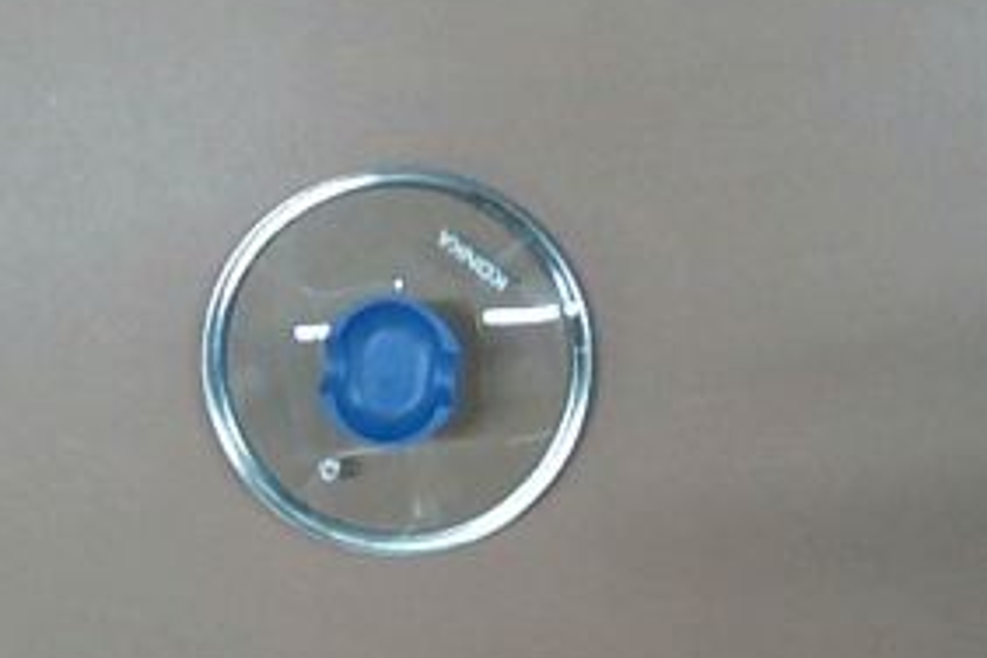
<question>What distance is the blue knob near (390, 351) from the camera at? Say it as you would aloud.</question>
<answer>fifty-six centimetres</answer>
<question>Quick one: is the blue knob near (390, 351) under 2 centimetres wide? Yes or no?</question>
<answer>no</answer>
